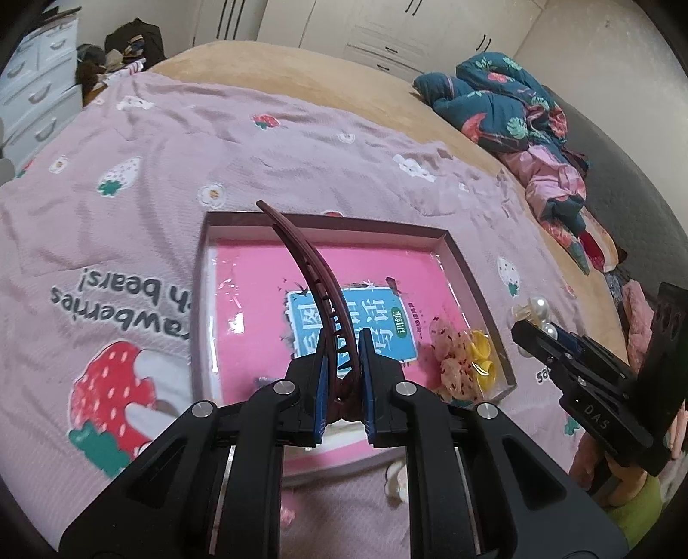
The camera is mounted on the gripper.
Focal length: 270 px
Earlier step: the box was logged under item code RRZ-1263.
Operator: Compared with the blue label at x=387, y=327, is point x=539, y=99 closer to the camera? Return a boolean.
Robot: False
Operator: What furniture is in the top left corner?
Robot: A white chest of drawers
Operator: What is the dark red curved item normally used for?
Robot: Holding hair in place
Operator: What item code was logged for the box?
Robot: The box was logged under item code RRZ-1263.
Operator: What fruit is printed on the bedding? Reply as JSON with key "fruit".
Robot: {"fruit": "strawberry"}
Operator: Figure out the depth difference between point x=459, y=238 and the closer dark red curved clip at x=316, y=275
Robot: ~11.3 inches.
